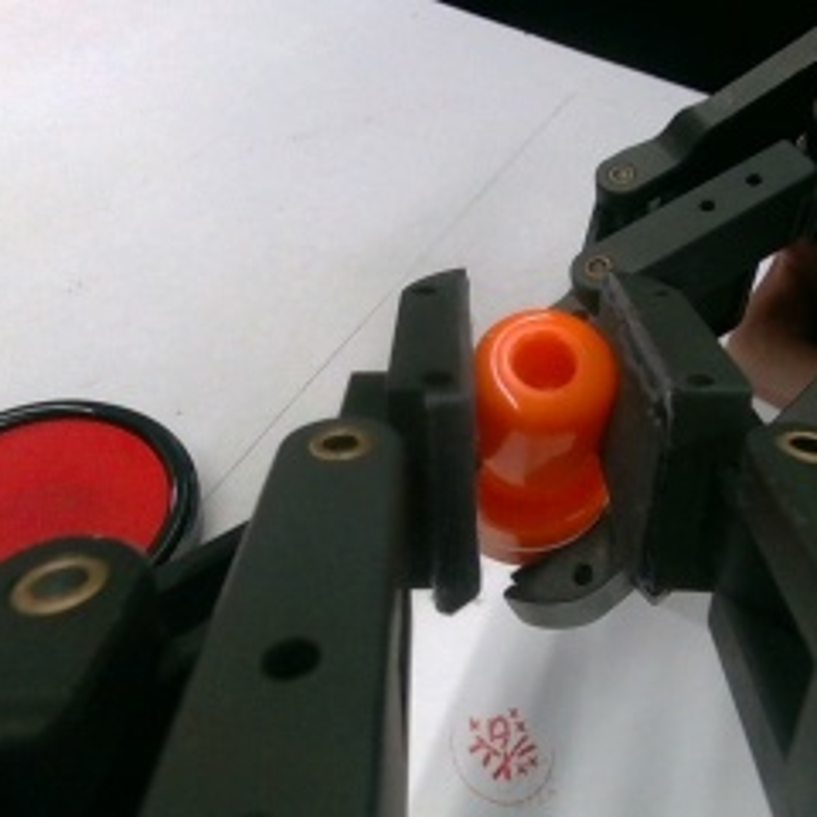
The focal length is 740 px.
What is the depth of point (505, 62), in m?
0.42
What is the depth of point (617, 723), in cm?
17.8
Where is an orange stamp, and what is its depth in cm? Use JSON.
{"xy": [539, 430], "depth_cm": 9.5}
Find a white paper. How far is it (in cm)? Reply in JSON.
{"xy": [107, 222], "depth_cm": 26.6}
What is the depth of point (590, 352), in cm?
9.9
